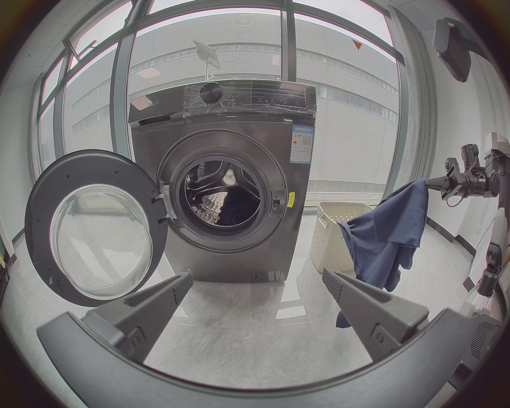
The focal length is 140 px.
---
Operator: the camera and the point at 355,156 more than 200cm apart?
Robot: No
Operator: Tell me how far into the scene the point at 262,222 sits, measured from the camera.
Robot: Around 48.9cm
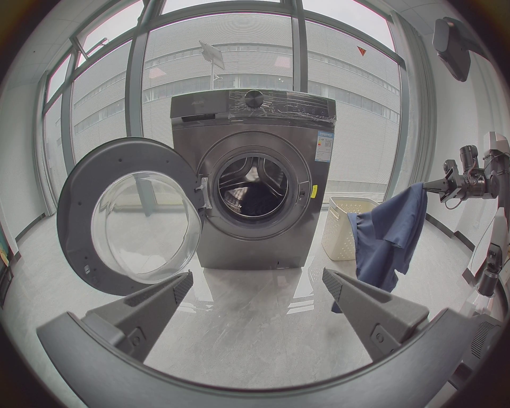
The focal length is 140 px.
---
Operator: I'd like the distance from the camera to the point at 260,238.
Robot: Around 61.8cm
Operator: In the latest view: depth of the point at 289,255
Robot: Around 67.5cm
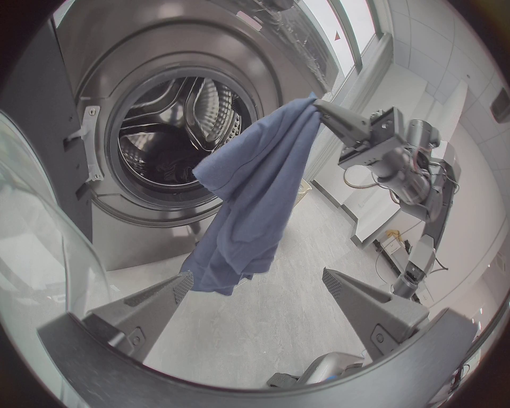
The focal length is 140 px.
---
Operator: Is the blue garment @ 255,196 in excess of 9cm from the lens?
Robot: Yes
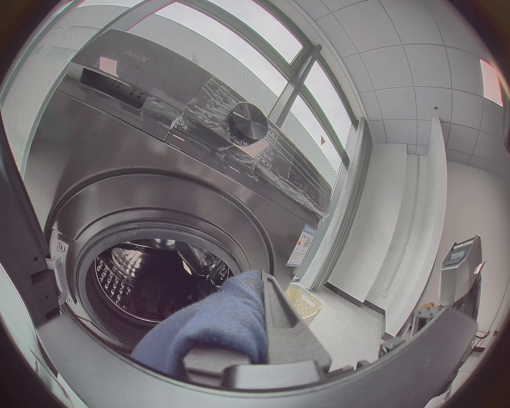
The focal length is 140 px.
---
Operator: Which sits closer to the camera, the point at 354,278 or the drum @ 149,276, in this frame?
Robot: The drum @ 149,276
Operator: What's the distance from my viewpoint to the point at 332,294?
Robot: Around 166.2cm
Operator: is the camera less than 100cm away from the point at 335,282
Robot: No
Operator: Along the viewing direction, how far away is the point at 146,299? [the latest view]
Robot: Around 28.2cm
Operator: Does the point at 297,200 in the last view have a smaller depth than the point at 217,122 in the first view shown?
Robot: Yes
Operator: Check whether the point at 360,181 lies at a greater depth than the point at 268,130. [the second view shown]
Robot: Yes
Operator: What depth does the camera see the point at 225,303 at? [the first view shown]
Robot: Around 54.7cm
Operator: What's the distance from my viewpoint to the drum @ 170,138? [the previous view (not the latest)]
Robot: Around 43.3cm
